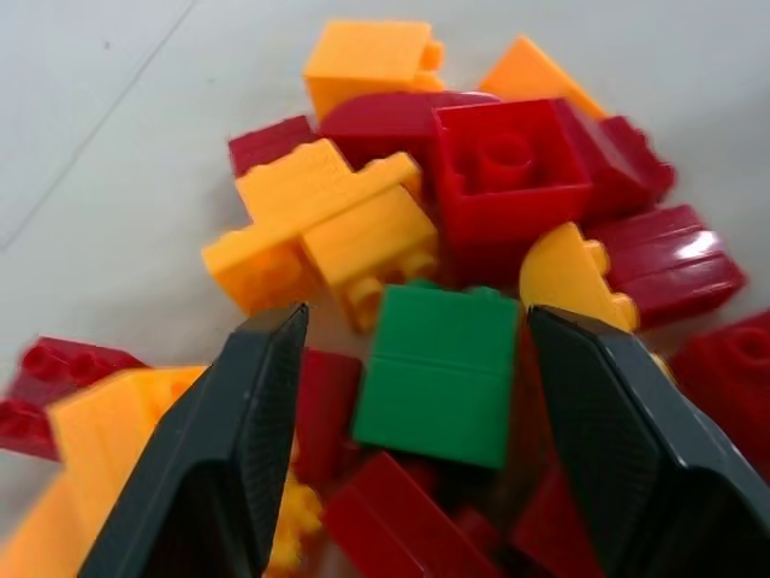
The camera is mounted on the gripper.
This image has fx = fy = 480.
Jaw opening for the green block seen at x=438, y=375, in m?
Best guess: 0.032 metres.
